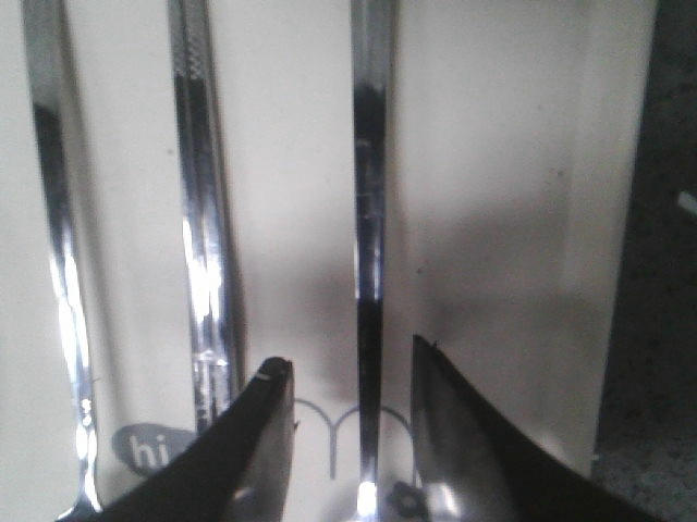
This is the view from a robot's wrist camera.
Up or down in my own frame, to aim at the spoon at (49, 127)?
up

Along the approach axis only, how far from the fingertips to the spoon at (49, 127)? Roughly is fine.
~4 cm

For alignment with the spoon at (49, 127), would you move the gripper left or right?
left

